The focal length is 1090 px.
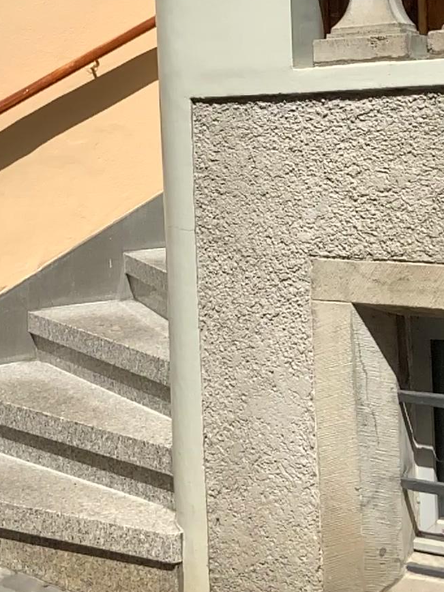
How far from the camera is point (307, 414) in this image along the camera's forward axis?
2.65 m

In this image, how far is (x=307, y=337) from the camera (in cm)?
262

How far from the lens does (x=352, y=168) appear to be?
2511mm

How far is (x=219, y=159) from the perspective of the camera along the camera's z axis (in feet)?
8.77

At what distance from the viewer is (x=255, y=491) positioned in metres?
2.76

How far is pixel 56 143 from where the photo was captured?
404 centimetres

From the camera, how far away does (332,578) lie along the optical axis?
8.83 ft

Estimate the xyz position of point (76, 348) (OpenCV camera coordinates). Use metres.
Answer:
(-0.47, 0.17, 3.55)

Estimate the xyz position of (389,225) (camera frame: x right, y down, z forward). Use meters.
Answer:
(0.38, -0.16, 2.48)

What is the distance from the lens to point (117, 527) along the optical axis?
299 cm

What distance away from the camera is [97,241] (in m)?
4.15
